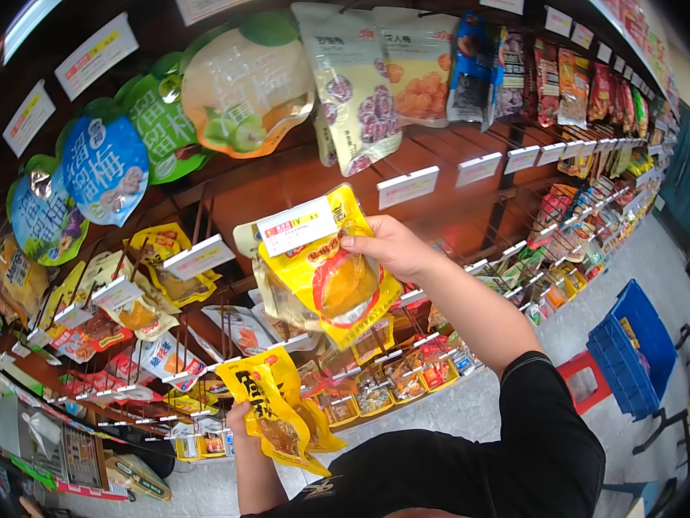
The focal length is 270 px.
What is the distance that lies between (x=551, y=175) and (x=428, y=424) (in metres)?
1.38

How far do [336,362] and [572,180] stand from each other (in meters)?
1.26

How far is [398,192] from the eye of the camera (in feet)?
1.05

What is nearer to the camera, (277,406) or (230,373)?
(277,406)

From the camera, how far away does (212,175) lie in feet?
1.36

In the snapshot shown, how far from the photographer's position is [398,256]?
0.33 m

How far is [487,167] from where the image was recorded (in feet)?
1.10

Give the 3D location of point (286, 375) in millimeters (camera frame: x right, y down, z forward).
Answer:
(-85, 169, 356)

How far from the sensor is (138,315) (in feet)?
1.37

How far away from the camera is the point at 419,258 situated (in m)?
0.33

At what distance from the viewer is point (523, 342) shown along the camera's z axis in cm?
30.0

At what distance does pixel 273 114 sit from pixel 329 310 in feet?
0.84

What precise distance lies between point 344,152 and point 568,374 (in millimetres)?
2089

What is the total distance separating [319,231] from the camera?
0.30 metres

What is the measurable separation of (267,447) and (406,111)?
2.170 ft

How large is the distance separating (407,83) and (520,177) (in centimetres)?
57.8

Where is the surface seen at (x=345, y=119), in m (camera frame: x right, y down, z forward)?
(0.002, -0.169, 0.293)

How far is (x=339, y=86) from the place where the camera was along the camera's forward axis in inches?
10.63

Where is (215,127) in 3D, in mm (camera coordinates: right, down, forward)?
(-142, -147, 244)
